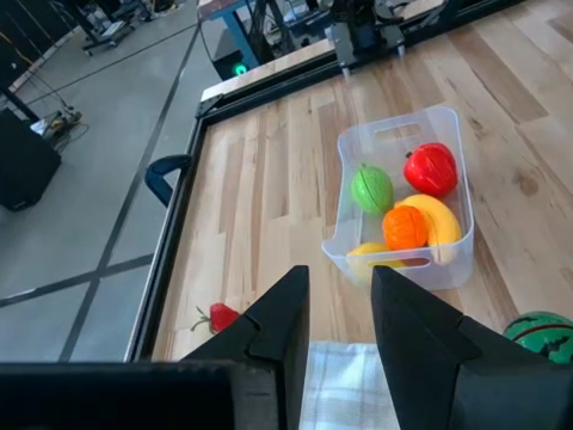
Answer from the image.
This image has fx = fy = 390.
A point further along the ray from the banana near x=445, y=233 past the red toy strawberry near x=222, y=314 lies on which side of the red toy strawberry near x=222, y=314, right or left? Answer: left
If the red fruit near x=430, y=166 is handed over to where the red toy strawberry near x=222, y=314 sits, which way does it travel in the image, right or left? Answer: left
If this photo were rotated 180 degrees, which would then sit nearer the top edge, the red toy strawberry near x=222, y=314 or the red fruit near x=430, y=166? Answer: the red toy strawberry
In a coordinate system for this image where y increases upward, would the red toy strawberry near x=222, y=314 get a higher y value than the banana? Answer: no
